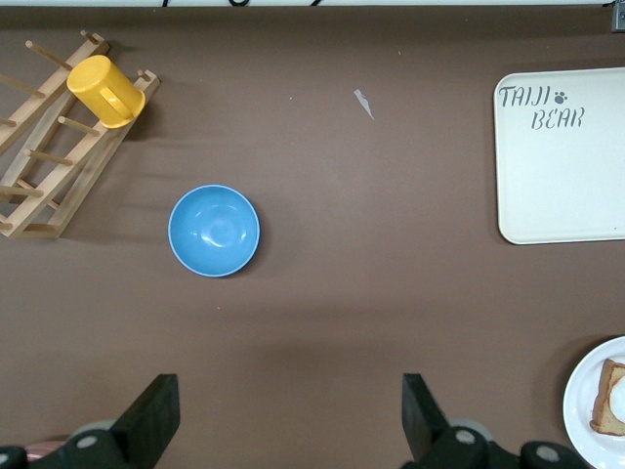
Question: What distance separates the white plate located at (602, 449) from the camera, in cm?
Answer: Close to 57.3 cm.

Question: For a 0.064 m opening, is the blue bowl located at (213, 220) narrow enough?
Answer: No

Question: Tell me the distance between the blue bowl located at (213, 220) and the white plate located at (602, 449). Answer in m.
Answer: Estimated: 0.689 m.

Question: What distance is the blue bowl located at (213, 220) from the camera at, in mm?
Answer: It's roughly 585 mm from the lens.

